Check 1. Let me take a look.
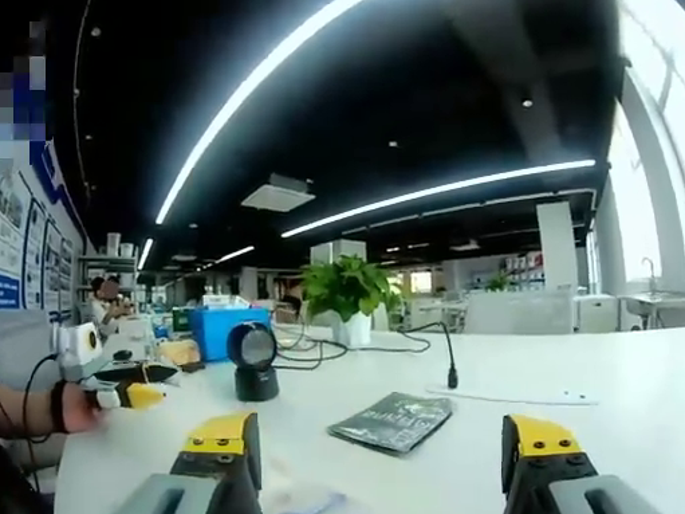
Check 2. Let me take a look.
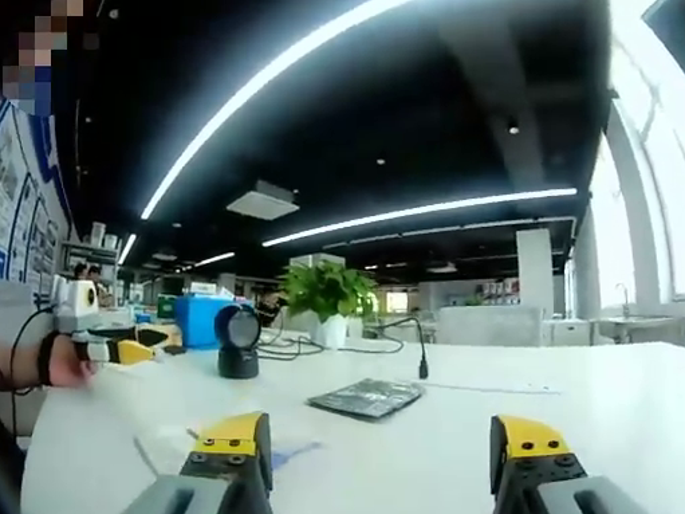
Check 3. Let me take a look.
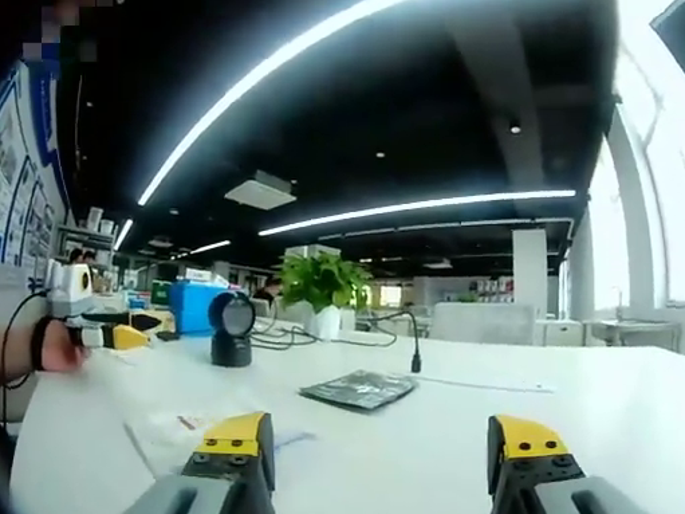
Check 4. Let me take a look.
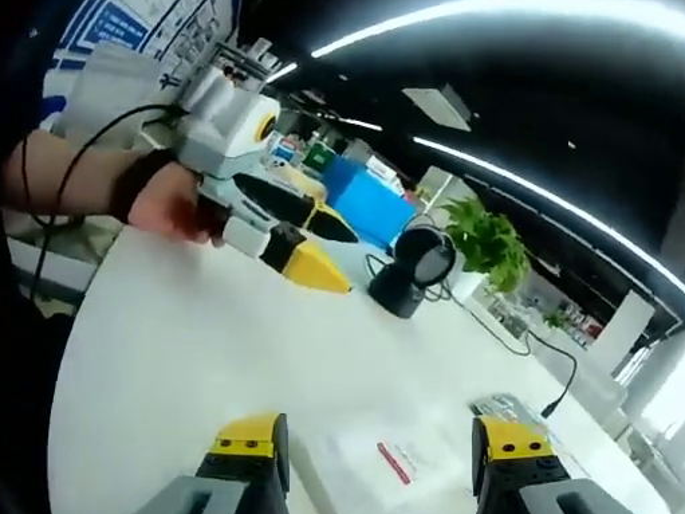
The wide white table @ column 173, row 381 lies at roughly 0.12 m from the camera.
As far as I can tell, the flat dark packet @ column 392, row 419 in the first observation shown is 0.33 m from the camera.
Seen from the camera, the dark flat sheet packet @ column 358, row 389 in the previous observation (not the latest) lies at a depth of 0.37 m.
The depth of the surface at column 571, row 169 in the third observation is 2.54 m.
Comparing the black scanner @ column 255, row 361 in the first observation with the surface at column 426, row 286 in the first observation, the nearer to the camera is the black scanner @ column 255, row 361 in the first observation.
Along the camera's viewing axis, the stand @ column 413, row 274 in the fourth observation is 0.38 m out.
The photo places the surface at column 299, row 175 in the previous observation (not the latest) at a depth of 3.88 m.
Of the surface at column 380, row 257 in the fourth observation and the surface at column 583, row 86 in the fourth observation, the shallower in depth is the surface at column 380, row 257 in the fourth observation.
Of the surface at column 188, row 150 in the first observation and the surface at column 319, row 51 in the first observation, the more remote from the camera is the surface at column 188, row 150 in the first observation.
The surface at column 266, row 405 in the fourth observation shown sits 0.14 m from the camera.
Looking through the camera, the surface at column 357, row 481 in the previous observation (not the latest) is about 0.15 m away.
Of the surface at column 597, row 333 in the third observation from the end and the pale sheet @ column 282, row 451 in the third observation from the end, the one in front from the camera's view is the pale sheet @ column 282, row 451 in the third observation from the end.
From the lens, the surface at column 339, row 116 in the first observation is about 2.68 m away.
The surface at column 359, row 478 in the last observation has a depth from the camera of 0.12 m.
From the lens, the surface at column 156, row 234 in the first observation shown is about 5.47 m away.
